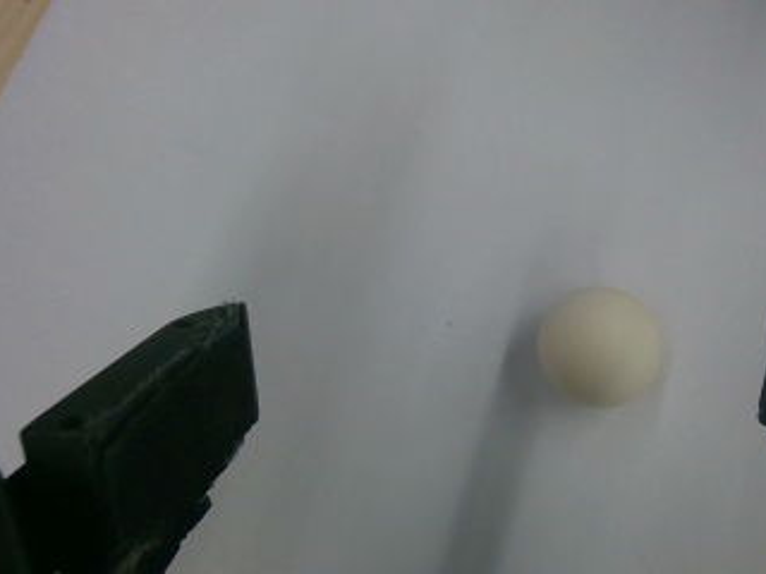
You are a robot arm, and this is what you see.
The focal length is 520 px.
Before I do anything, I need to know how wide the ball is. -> 4.1 centimeters
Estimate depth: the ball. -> 16.0 centimeters
